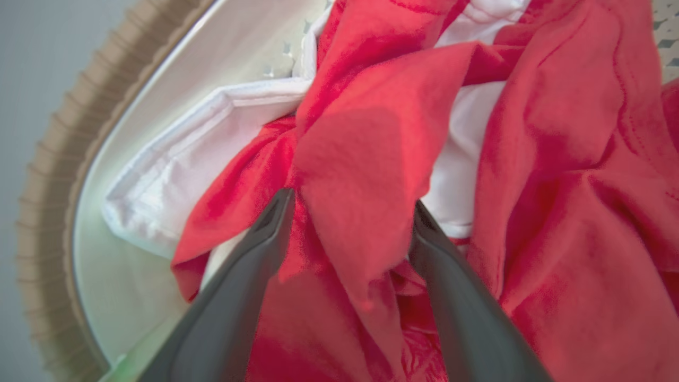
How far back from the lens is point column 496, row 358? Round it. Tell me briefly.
The camera sees point column 496, row 358 at a depth of 6 centimeters.
